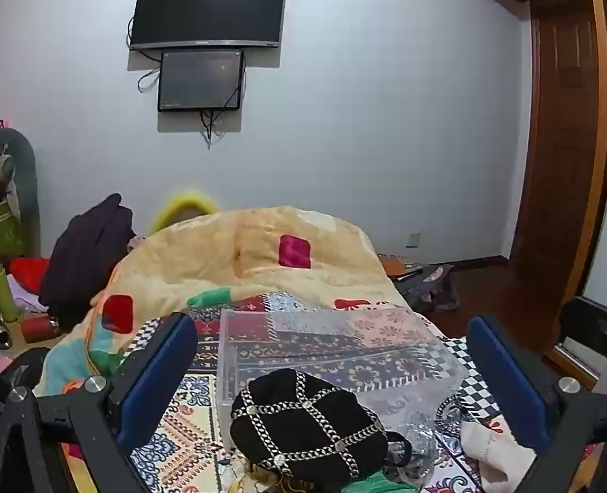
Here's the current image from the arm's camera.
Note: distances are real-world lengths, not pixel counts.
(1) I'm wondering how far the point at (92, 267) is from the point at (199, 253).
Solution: 30.3 cm.
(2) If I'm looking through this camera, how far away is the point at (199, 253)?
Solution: 78.8 cm.
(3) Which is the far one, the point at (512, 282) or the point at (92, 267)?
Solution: The point at (512, 282).
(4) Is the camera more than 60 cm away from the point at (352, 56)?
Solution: Yep.
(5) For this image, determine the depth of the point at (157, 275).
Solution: 74.7 cm.
